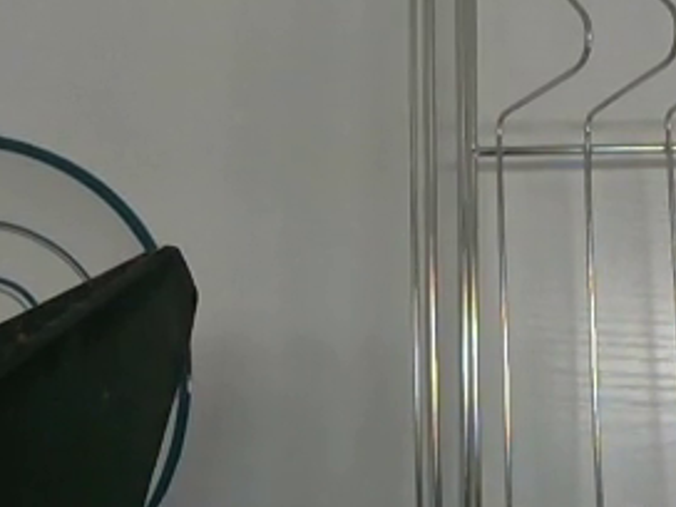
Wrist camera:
Say the depth of pixel (339, 55). [centimeters] Use a full sentence.
The range from the camera to pixel (339, 55) is 37.8 cm.
What distance is there between pixel (587, 423) and pixel (339, 55)? [centimeters] Use a full sentence.
distance from pixel (587, 423) to pixel (339, 55) is roughly 16.7 cm
Depth to pixel (289, 356), please. [centimeters] Use a full sentence.
By my estimate, pixel (289, 356) is 36.4 cm from the camera.
How far away does pixel (587, 423) sit from the point where this was shot? [centimeters] Use a full sentence.
Looking through the camera, pixel (587, 423) is about 34.4 cm away.
How far off is pixel (187, 55) from whoever took this picture? [centimeters] Use a full sentence.
The distance from the camera to pixel (187, 55) is 38.7 cm.
Let me know whether pixel (406, 135) is farther from the camera than 60 cm. Reply YES or NO.
NO
Quick one: depth of pixel (284, 63)? [centimeters] Use a full sentence.
Along the camera's viewing axis, pixel (284, 63) is 38.1 cm out.
